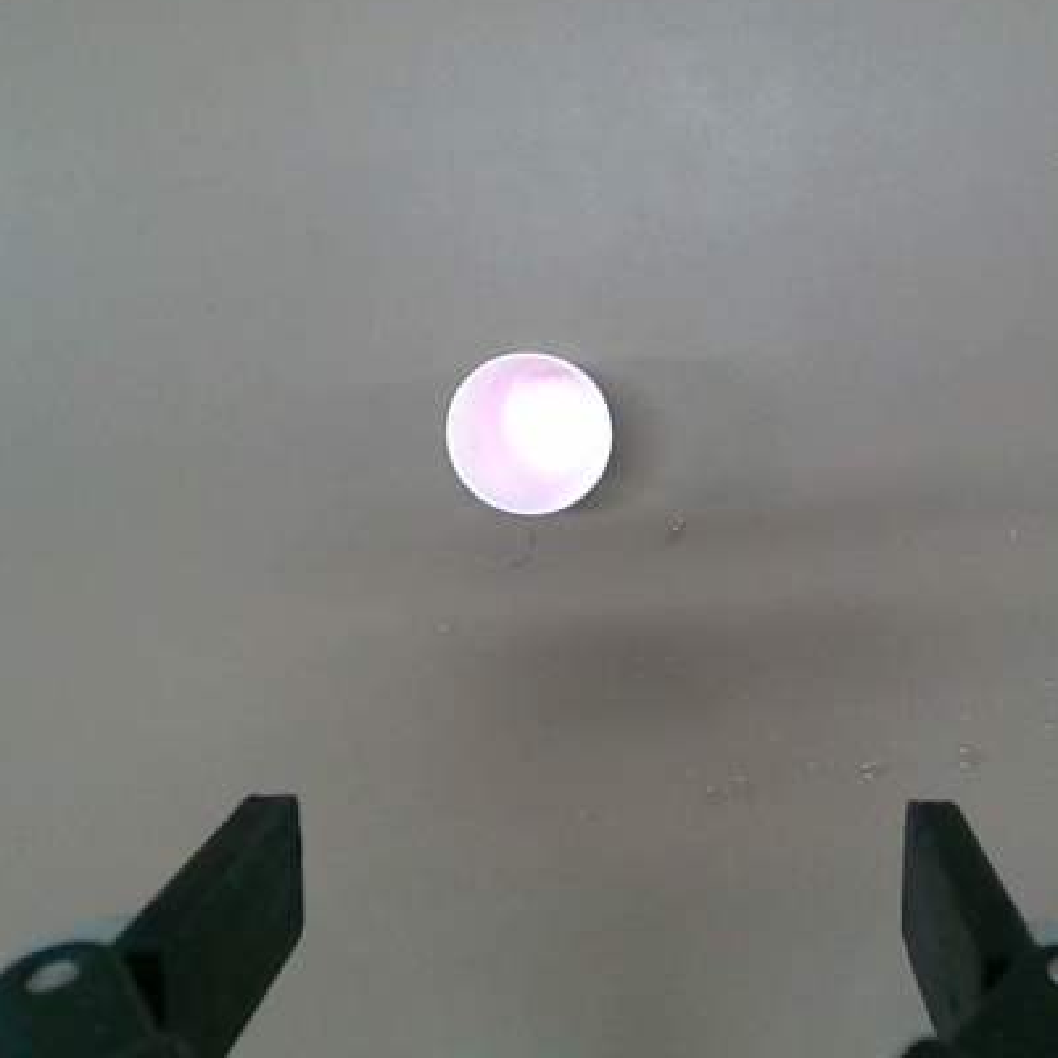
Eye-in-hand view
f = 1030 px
| estimated width of the pink cup at <526, 418> | 3.3 inches. |
